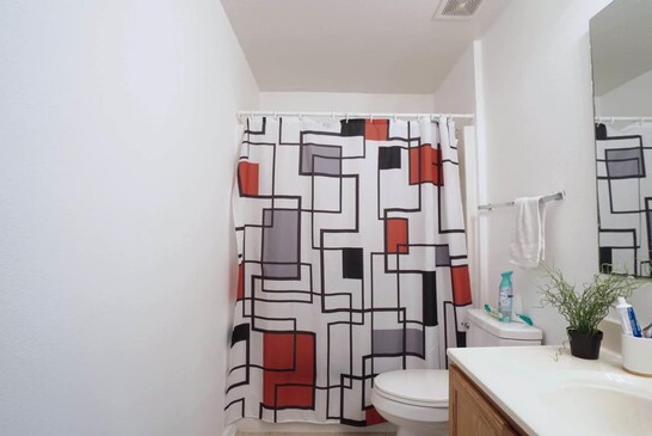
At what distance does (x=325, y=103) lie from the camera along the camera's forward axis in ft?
8.26

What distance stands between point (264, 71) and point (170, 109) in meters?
1.30

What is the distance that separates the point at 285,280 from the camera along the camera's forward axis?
174 centimetres

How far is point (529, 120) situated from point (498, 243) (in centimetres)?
64

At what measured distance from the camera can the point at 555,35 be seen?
4.05 ft

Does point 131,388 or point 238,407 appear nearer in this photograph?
point 131,388

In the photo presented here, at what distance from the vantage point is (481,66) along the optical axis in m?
1.80

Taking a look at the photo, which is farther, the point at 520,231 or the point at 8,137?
the point at 520,231

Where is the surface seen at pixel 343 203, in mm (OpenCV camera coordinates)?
(105, -84, 1793)

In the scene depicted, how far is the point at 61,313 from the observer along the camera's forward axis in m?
0.63

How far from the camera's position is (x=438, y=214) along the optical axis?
181 cm

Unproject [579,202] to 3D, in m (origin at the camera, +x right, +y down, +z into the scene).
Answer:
(0.95, -0.06, 1.11)

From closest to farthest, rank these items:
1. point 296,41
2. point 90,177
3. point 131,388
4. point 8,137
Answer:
1. point 8,137
2. point 90,177
3. point 131,388
4. point 296,41

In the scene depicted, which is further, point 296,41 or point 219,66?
point 296,41

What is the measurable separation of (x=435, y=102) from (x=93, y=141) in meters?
2.42

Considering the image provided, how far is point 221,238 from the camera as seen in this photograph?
1.63 meters

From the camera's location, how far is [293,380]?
1.72m

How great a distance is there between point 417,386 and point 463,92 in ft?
5.84

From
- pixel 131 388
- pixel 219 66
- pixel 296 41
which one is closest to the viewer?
pixel 131 388

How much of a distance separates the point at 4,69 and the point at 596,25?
1.64 m

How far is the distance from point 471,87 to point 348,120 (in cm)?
79

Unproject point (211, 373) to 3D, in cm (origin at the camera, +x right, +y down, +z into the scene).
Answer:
(-57, 78, 148)

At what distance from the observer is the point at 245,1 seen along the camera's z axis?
1543 millimetres
